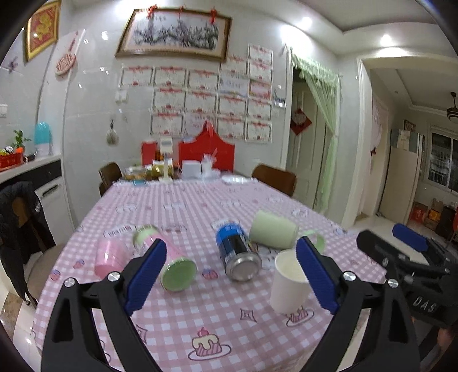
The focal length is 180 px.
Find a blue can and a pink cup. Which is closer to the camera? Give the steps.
Blue can: at (242, 264), depth ~ 27.2 cm
Pink cup: at (112, 257), depth ~ 23.2 cm
Depths: 23.2 < 27.2
Closer: pink cup
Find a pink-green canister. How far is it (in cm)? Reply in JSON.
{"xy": [179, 271], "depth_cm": 24.1}
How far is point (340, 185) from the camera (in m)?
2.069
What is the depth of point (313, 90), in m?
1.617
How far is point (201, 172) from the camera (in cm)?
105.9
